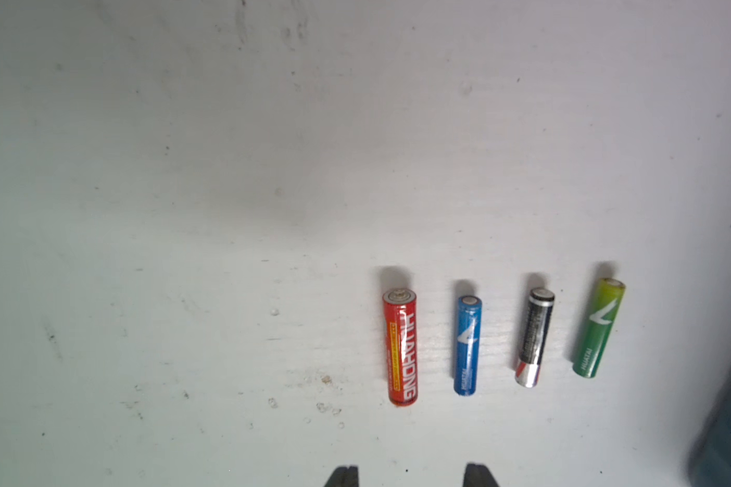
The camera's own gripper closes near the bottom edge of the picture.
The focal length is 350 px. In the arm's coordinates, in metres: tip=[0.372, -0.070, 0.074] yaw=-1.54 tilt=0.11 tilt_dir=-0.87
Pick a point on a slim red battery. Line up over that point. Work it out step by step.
Slim red battery: pixel (400, 298)
Going straight down, the gripper lands at: (404, 364)
Offset right in the image ≈ -0.001 m
Offset up in the image ≈ 0.026 m
Image right, in the arm's axes = (cos(yaw), sin(yaw)) = (cos(-1.54), sin(-1.54)) = (0.031, -1.000)
Image up, in the arm's axes = (-sin(yaw), cos(yaw)) = (1.000, 0.031)
Move = offset right * image right + offset up * image up = -0.001 * (0.031, -1.000) + 0.026 * (1.000, 0.031) = (0.026, 0.002) m
New position = tip + move = (0.372, -0.070) + (0.026, 0.002) = (0.398, -0.068) m
Length of the move = sqrt(0.026^2 + 0.002^2) = 0.026 m
Already lined up (within 0.02 m)? 0.026 >= 0.02, so no
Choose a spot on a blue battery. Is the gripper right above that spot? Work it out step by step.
Blue battery: pixel (469, 305)
Going straight down, the gripper lands at: (404, 364)
Offset right in the image ≈ 0.027 m
Offset up in the image ≈ 0.021 m
Image right, in the arm's axes = (cos(yaw), sin(yaw)) = (cos(-1.54), sin(-1.54)) = (0.031, -1.000)
Image up, in the arm's axes = (-sin(yaw), cos(yaw)) = (1.000, 0.031)
Move = offset right * image right + offset up * image up = 0.027 * (0.031, -1.000) + 0.021 * (1.000, 0.031) = (0.022, -0.026) m
New position = tip + move = (0.372, -0.070) + (0.022, -0.026) = (0.394, -0.096) m
Length of the move = sqrt(0.022^2 + (-0.026)^2) = 0.034 m
Lined up (within 0.02 m)? 0.034 >= 0.02, so no
